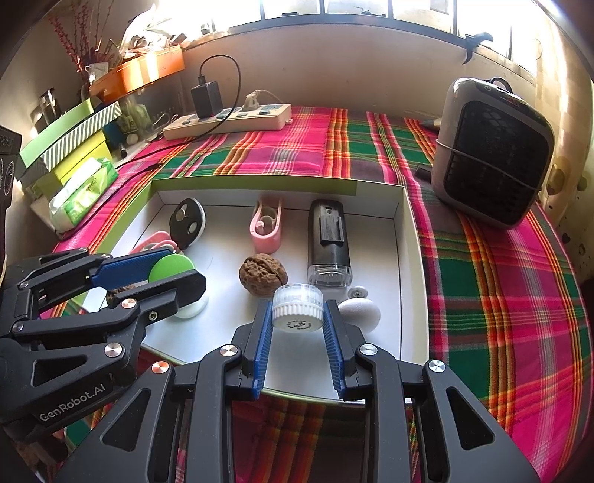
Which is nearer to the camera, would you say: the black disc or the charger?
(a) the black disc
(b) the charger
(a) the black disc
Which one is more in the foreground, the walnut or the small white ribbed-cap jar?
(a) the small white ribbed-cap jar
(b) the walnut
(a) the small white ribbed-cap jar
